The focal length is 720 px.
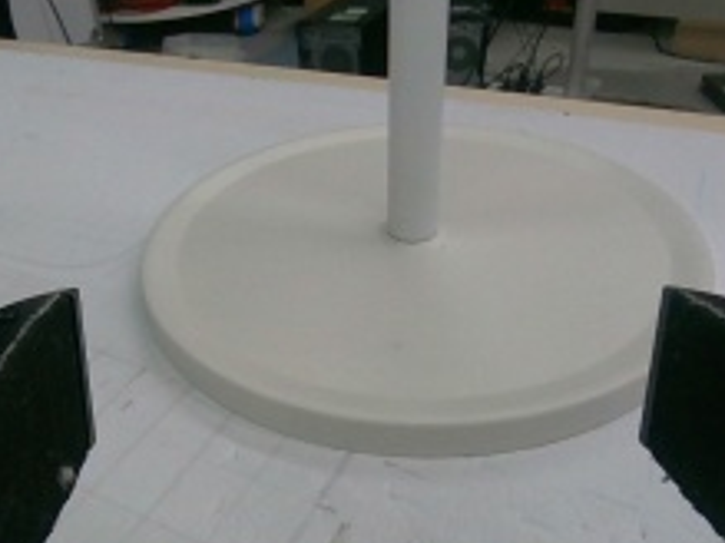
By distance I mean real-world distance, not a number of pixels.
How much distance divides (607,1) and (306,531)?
6.037 ft

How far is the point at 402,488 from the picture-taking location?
0.191 m

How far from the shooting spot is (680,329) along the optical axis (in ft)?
0.322

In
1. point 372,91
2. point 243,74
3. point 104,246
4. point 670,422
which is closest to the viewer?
point 670,422

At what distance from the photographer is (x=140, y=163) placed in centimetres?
36.5

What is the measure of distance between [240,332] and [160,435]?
0.041 m

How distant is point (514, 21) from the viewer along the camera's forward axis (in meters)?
2.786

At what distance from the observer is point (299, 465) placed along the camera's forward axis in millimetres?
197

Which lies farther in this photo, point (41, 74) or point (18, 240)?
point (41, 74)

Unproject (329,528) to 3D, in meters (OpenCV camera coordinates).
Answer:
(-0.009, 0.065, 0.180)

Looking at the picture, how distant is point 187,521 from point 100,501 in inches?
1.01

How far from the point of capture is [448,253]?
0.863 feet

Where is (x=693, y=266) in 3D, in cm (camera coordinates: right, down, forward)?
(11.0, -0.1, 25.2)

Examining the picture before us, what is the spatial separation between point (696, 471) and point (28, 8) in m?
2.570

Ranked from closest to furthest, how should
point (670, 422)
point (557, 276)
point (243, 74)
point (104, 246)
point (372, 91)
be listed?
point (670, 422) → point (557, 276) → point (104, 246) → point (372, 91) → point (243, 74)

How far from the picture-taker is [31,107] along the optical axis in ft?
1.456

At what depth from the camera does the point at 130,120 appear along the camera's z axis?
1.374ft

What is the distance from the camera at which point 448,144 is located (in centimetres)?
33.9

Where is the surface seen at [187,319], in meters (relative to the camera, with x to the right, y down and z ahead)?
(-0.058, 0.016, 0.232)

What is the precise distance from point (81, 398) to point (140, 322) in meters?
0.165

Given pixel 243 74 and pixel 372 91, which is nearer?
pixel 372 91

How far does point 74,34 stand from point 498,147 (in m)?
2.505

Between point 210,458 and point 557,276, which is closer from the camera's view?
point 210,458
